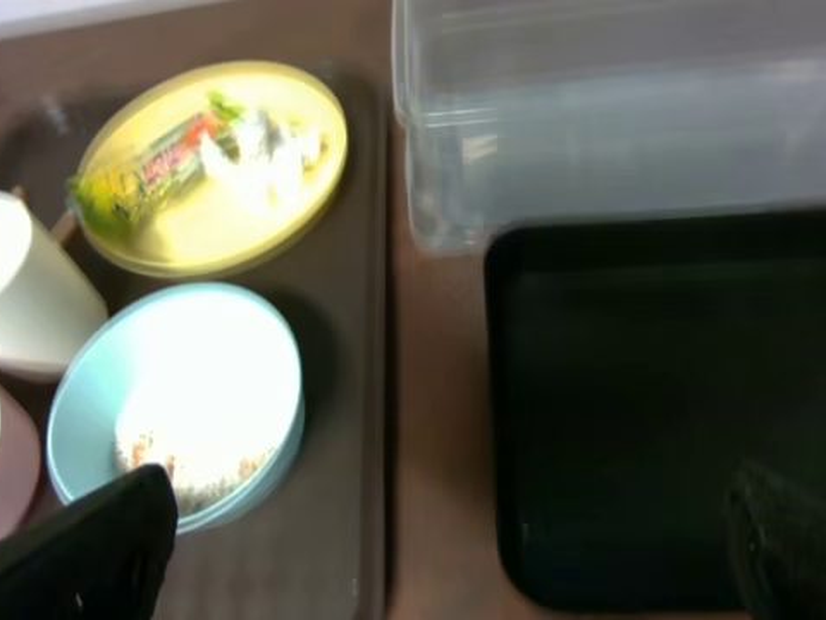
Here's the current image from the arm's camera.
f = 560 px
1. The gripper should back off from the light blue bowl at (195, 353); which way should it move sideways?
right
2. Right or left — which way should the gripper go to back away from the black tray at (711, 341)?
left
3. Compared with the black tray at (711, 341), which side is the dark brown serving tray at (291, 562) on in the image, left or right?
left
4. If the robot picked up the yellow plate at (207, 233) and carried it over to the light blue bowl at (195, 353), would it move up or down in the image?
down
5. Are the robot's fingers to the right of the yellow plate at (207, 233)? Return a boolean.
true
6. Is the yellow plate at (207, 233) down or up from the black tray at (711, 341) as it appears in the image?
up
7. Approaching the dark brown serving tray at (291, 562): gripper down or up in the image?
down
